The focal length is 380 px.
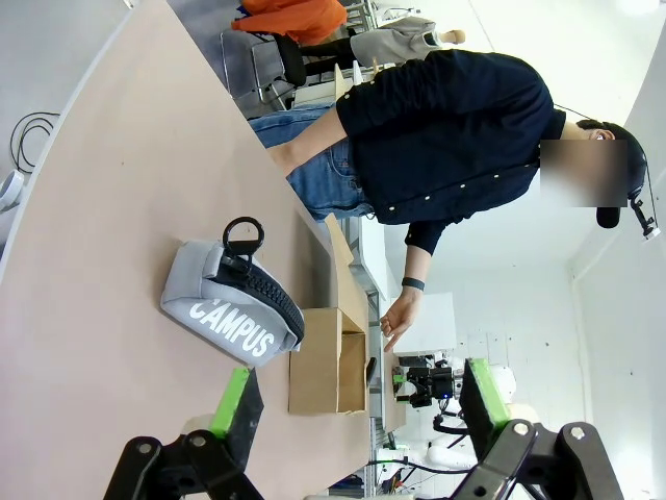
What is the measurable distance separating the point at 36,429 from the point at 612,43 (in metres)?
2.780

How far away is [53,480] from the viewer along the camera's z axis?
0.599 ft

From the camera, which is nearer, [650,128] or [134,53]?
[134,53]

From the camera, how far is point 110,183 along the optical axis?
0.289 metres

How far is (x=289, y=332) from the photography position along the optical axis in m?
0.470

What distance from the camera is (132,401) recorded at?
28.5cm

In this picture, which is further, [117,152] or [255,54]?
[255,54]

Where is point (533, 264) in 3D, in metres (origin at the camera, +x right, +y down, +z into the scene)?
(1.942, 0.080, 3.337)

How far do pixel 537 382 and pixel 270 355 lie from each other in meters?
3.337

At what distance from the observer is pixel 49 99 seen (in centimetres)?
90.0

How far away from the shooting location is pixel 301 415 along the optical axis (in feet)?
2.142

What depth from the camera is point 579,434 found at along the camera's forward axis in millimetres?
83

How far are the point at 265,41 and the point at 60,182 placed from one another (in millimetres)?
2601

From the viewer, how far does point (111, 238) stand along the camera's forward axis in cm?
28.9

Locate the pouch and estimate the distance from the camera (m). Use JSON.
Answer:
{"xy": [230, 314], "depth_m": 0.403}

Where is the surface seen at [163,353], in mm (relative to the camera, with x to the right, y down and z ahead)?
(-168, 96, 338)

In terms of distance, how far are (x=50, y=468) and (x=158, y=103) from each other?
0.360 metres

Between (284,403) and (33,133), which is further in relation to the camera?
(33,133)
